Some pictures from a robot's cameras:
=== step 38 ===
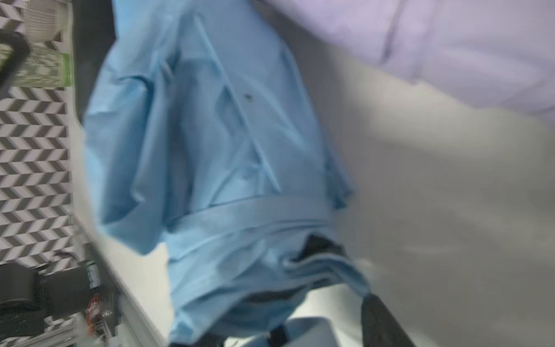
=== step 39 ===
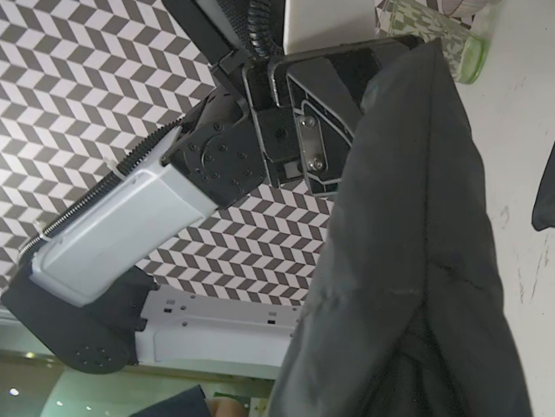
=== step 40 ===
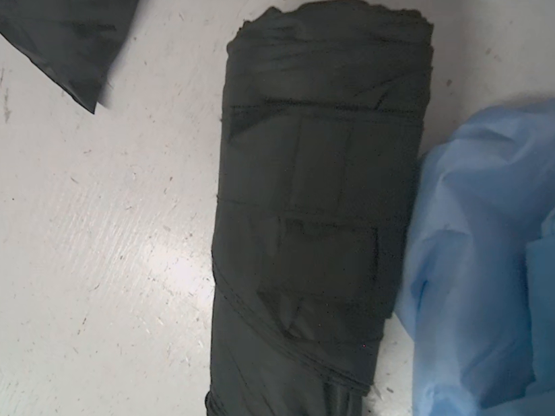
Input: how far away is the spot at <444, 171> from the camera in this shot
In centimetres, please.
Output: Around 14.9 centimetres
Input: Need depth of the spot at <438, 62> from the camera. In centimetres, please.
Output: Around 17.3 centimetres
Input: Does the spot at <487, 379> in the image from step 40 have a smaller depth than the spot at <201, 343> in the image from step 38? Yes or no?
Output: No
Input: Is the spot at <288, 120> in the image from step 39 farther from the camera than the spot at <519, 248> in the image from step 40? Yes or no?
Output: Yes
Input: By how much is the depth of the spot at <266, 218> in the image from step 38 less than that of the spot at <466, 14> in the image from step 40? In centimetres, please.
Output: 8.9 centimetres
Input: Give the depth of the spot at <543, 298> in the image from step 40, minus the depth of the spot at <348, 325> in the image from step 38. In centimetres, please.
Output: 2.3 centimetres
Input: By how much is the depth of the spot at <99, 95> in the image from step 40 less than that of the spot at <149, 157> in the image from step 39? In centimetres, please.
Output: 15.4 centimetres
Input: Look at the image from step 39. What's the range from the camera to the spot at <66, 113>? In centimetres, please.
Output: Around 69.9 centimetres
